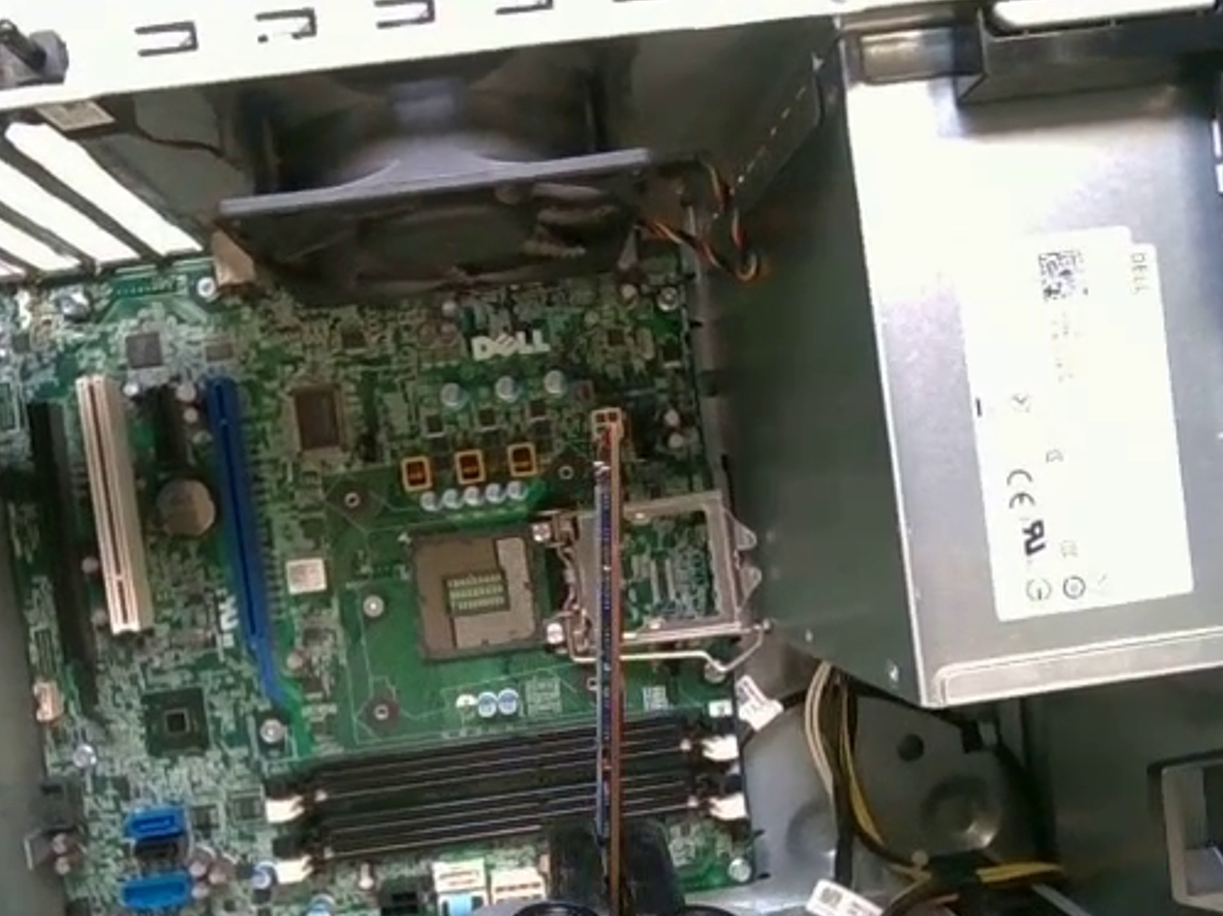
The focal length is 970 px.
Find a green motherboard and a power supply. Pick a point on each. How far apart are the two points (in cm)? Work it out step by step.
Green motherboard: pixel (369, 394), depth ≈ 33.8 cm
Power supply: pixel (1030, 369), depth ≈ 20.1 cm
Gap across the image ≈ 16.2 cm
Depth gap = 33.8 - 20.1 = 13.7 cm
Distance = sqrt(gap across the image^2 + depth gap^2) = sqrt(16.2^2 + 13.7^2) = 21.2 cm
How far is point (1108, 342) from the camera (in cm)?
20.1
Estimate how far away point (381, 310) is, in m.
0.34
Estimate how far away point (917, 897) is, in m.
0.31
